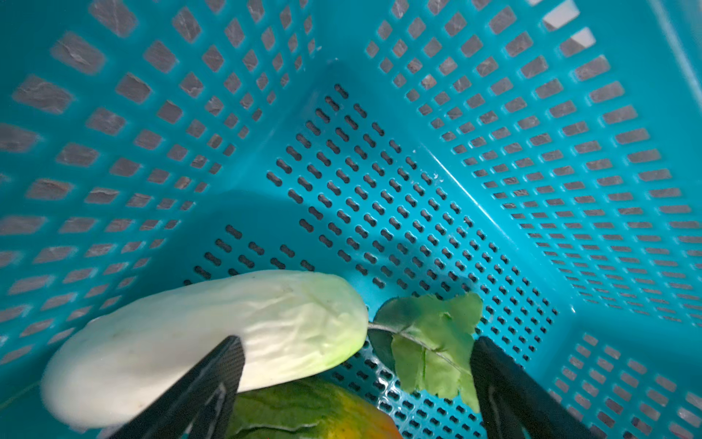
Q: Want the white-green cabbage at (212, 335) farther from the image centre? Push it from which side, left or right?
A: right
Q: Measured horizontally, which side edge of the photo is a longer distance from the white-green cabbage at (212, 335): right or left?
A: right
